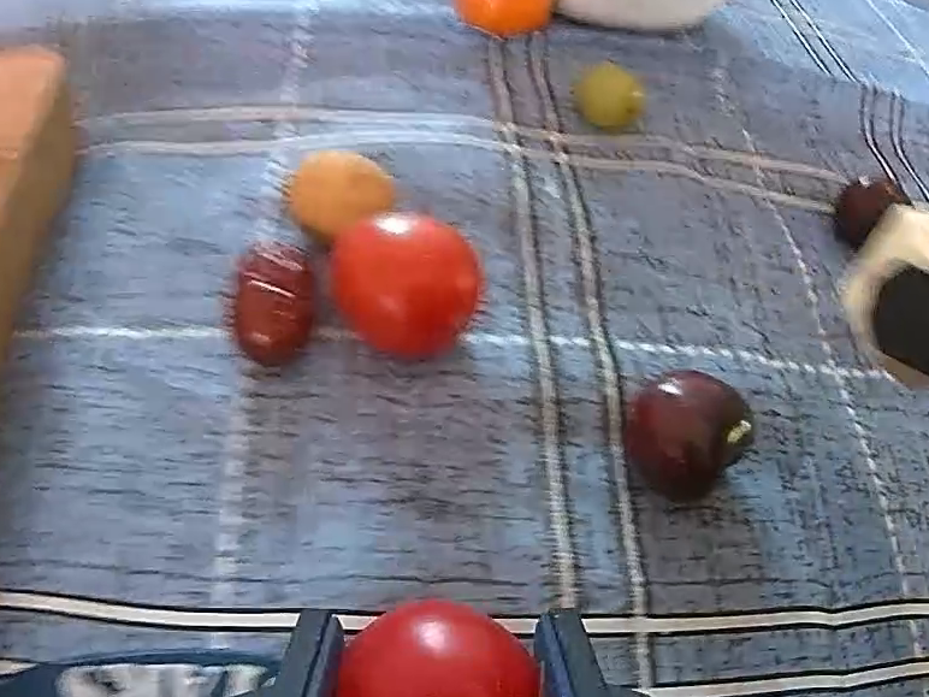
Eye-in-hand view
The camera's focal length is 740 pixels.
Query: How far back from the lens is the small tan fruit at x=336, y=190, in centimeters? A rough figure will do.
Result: The small tan fruit at x=336, y=190 sits about 17 cm away.
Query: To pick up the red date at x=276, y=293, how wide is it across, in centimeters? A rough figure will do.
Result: I'd estimate 2 cm.
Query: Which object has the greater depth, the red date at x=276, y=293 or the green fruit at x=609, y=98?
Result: The green fruit sits farther back.
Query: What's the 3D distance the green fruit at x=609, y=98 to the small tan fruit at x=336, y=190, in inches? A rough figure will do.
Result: It comes to 4 in.
